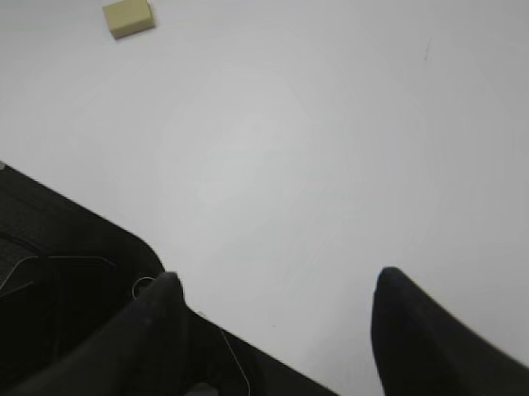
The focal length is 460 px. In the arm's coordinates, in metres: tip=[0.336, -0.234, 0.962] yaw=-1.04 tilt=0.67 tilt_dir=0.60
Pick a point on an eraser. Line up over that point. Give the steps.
Eraser: at (128, 16)
Going straight down, the gripper lands at: (289, 315)
Gap right in the image ≈ -0.111 m
Gap up in the image ≈ 0.208 m
Image right, in the arm's axes = (cos(yaw), sin(yaw)) = (cos(-1.04), sin(-1.04)) = (0.506, -0.862)
Image up, in the arm's axes = (-sin(yaw), cos(yaw)) = (0.862, 0.506)
Move = gap right · image right + gap up · image up = -0.111 · (0.506, -0.862) + 0.208 · (0.862, 0.506) = (0.123, 0.201) m
Target = tip + move = (0.336, -0.234) + (0.123, 0.201) = (0.459, -0.033) m
Length of the move = √(0.123² + 0.201²) = 0.236 m
Already lined up (within 0.02 m)? 0.236 ≥ 0.02, so no
